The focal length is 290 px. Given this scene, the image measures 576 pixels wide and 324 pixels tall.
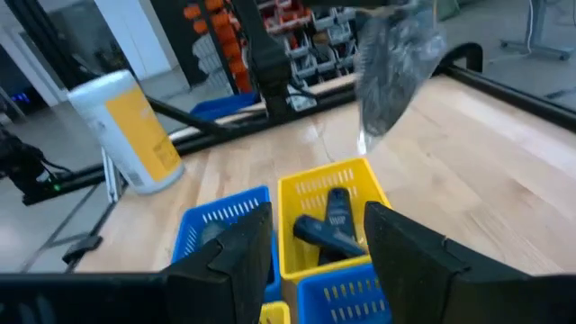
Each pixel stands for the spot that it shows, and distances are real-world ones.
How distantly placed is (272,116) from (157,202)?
0.950 ft

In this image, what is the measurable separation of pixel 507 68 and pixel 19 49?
6225 mm

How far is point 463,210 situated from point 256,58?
1.433ft

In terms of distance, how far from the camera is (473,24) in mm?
3458

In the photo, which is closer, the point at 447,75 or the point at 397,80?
the point at 397,80

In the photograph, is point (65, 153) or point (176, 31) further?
point (176, 31)

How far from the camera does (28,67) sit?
4.46 meters

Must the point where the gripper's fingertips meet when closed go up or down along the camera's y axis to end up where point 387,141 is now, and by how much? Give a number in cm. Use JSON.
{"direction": "up", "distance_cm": 5.5}

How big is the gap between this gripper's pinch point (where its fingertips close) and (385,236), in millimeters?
29

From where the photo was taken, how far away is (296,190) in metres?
0.37

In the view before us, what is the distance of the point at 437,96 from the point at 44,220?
314.4cm

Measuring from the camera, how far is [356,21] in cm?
207.7

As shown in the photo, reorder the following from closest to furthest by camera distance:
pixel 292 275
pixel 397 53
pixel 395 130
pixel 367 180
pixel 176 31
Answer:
1. pixel 397 53
2. pixel 292 275
3. pixel 367 180
4. pixel 395 130
5. pixel 176 31

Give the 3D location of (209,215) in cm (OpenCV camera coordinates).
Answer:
(-10.3, 6.6, 37.4)

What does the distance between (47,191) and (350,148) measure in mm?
701

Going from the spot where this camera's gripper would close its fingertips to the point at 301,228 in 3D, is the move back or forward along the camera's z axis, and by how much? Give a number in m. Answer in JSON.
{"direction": "forward", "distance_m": 0.201}

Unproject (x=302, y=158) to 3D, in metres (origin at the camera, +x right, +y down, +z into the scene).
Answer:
(0.023, -0.009, 0.508)

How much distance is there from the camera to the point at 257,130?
0.65 m

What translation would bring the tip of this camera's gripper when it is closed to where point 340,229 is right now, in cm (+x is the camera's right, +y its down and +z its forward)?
(4.5, 5.3, 20.7)

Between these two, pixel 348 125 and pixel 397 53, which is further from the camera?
pixel 348 125

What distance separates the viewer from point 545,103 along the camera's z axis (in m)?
0.41

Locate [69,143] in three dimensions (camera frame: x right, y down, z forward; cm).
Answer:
(-266.8, -24.9, 350.6)

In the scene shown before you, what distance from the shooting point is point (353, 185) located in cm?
36.8

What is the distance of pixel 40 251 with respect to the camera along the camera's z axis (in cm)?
209.1

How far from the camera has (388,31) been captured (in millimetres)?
178

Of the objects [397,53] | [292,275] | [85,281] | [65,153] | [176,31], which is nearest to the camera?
[85,281]

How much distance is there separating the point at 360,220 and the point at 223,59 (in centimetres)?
247.0
